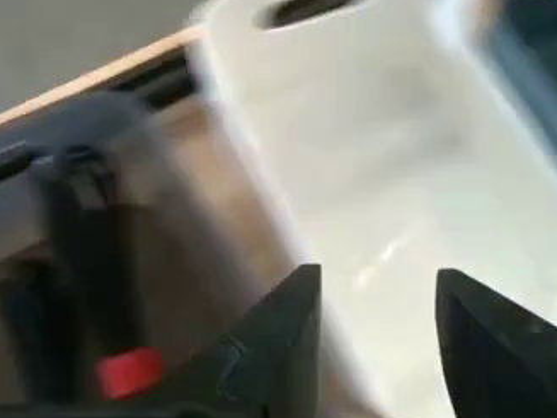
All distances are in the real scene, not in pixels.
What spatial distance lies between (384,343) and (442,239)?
6.4cm

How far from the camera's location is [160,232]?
285 millimetres

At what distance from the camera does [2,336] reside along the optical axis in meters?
0.263

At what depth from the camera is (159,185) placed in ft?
0.967

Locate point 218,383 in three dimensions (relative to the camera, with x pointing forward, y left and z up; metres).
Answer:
(0.064, 0.007, -0.020)

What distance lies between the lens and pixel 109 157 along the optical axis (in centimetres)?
24.9

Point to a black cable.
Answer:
(84, 249)

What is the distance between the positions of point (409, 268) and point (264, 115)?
0.115 metres

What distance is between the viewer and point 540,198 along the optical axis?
0.260 m

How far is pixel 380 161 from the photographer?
1.001 ft

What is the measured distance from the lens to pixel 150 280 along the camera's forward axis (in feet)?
0.905

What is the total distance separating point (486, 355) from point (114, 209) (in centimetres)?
20.0

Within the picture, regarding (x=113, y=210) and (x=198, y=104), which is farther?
(x=198, y=104)

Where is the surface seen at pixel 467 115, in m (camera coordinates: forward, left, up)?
(0.291, -0.103, 0.051)

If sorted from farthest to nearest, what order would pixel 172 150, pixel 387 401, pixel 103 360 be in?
pixel 172 150, pixel 103 360, pixel 387 401

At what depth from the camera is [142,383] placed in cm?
22.9

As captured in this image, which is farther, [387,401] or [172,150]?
[172,150]

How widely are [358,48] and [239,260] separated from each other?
0.132 meters
